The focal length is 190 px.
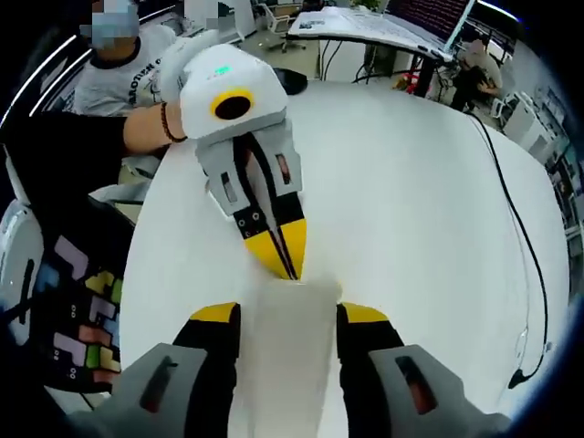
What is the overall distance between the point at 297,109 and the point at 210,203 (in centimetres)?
18.2

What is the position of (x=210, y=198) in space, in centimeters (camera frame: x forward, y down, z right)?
(20.3, -2.3, -8.8)

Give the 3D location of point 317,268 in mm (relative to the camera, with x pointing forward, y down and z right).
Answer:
(161, 43, 24)

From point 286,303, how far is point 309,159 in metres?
0.152

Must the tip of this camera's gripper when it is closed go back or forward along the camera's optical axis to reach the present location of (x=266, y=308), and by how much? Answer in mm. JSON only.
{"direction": "forward", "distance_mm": 24}

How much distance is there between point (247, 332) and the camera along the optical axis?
144mm

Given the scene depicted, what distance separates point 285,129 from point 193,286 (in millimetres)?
167

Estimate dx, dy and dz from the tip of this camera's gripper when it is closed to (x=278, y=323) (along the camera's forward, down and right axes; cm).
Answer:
(1.8, 3.3, -2.0)

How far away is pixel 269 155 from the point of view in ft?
0.459

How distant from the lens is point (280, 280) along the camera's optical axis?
16.1 cm

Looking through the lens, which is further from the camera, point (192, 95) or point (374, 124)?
point (374, 124)

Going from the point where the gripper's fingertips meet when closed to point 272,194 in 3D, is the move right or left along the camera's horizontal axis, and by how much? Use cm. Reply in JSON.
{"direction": "left", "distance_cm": 2.4}

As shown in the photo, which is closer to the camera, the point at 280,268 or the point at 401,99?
the point at 280,268

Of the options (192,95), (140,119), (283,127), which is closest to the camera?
(192,95)

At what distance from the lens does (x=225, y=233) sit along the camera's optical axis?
18.4 centimetres

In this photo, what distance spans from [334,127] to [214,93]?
18.5cm

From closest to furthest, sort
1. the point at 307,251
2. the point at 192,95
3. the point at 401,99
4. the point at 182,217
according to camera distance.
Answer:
the point at 192,95 < the point at 307,251 < the point at 182,217 < the point at 401,99

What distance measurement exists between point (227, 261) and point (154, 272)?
0.098 metres

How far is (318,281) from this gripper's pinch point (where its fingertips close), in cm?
3.2

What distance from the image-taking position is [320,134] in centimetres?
22.3

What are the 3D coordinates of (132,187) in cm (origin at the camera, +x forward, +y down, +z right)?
(34.5, -7.5, -37.5)

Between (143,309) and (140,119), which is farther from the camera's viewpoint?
(140,119)

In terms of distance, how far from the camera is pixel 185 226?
192 mm

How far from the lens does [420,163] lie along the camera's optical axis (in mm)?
194

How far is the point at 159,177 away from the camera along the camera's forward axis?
23.0 cm

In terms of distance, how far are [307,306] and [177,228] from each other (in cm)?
16.2

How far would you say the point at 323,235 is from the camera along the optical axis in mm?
172
